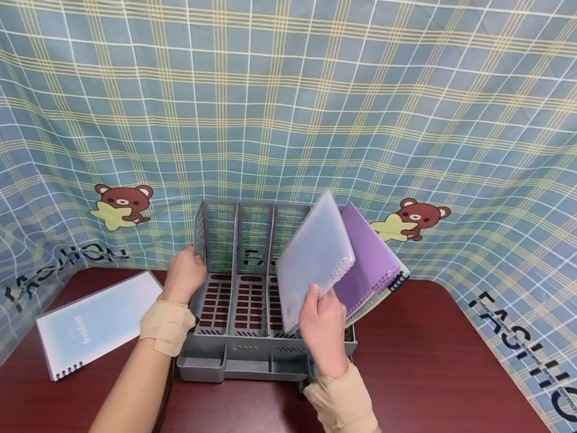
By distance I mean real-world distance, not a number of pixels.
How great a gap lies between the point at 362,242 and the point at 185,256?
1.113ft

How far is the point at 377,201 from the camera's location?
0.64 meters

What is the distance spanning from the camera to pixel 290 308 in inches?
21.89

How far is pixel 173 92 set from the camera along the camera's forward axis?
41.0 centimetres

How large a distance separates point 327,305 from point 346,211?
0.856 ft

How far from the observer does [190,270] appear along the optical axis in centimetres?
49.3

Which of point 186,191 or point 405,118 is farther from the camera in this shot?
point 186,191

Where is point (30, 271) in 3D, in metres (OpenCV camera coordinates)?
(-0.542, 0.129, 0.546)

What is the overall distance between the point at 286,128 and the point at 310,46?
135 millimetres

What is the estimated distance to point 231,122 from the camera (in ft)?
1.53

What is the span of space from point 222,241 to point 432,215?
48.6 centimetres

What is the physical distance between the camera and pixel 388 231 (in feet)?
2.26

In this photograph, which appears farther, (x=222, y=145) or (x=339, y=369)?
(x=222, y=145)

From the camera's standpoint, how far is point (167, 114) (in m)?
0.43

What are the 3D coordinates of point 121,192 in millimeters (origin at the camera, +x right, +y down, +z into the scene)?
(-331, -54, 534)

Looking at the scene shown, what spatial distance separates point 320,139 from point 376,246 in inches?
9.13

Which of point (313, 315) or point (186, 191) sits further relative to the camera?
point (186, 191)

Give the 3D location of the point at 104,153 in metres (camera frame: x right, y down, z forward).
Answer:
(-0.324, -0.123, 0.471)

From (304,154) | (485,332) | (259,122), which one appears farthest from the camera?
(485,332)

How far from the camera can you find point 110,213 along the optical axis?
1.859 feet

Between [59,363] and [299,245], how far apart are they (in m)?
0.53

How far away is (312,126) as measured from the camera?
19.21 inches

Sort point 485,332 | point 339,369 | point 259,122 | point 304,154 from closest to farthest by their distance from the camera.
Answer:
point 339,369 < point 259,122 < point 304,154 < point 485,332
